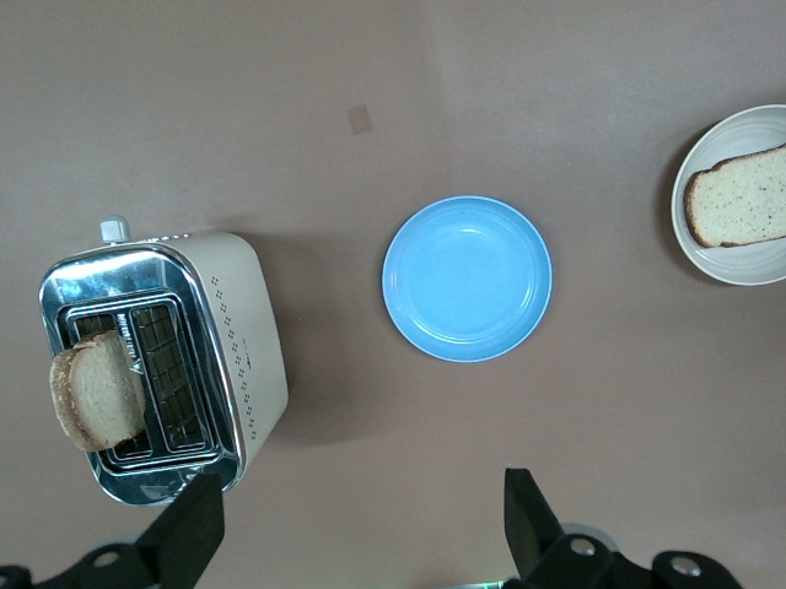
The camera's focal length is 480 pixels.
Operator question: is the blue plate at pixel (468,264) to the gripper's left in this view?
No
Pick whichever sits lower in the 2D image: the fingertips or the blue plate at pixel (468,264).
The fingertips
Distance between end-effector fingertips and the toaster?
Approx. 309 mm
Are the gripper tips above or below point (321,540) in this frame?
Above
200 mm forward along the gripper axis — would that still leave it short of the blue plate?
Yes
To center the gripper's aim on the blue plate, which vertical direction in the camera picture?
Up
